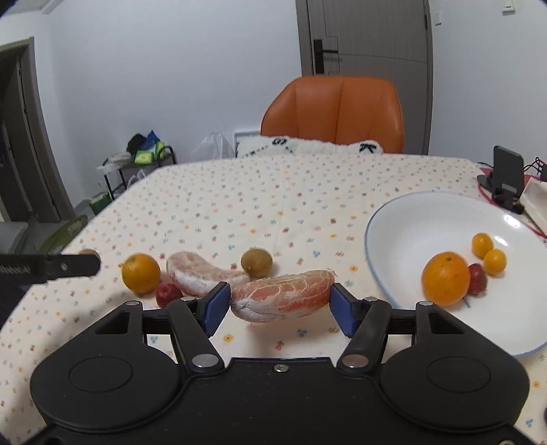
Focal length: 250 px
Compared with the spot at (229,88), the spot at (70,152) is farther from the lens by 32.7 centimetres.
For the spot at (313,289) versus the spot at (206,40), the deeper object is the spot at (206,40).
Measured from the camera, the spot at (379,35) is 118.3 centimetres away.
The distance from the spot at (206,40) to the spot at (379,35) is 112.0 centimetres.
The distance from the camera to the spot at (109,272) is 24.1 centimetres.
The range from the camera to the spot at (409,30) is 111.8 centimetres.
